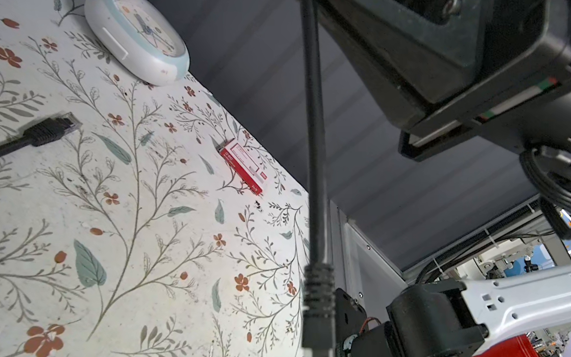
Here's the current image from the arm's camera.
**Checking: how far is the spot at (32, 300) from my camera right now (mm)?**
196 mm

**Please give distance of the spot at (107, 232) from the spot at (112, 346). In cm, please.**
7.9 cm

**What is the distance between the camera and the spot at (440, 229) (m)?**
0.651 m

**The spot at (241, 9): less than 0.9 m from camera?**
yes

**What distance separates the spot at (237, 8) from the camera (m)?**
0.489 m

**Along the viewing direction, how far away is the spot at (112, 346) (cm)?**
21.0 cm

